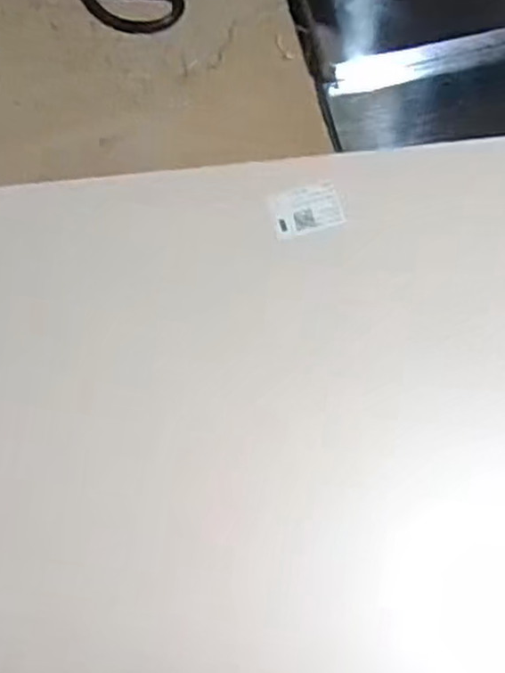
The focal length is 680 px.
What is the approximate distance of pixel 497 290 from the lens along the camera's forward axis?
0.638 m

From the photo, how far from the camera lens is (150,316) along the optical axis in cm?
61.1

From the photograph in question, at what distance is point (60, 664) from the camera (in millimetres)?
535

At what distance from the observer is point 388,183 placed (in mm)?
601

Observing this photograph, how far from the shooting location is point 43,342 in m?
0.584

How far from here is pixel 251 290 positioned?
61.2 cm

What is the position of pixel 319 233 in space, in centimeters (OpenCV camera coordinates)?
(5.6, -8.6, 59.7)

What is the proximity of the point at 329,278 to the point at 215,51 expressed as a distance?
0.771 ft

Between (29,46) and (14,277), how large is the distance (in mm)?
231

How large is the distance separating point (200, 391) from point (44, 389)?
0.455ft

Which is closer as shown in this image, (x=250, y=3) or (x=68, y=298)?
(x=68, y=298)

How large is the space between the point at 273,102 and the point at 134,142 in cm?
13.1

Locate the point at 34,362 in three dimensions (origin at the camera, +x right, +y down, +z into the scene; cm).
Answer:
(-18.9, 2.3, 58.1)

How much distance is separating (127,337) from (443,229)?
0.296 m

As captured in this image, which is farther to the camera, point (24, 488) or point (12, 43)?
point (12, 43)

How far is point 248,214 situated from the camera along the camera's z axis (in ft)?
1.964

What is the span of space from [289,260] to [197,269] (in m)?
0.081

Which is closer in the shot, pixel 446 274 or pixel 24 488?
pixel 24 488

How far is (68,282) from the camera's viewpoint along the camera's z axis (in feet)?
1.925

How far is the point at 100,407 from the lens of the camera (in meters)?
0.600

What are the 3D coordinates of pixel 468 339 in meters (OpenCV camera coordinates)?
(0.198, 0.004, 0.642)
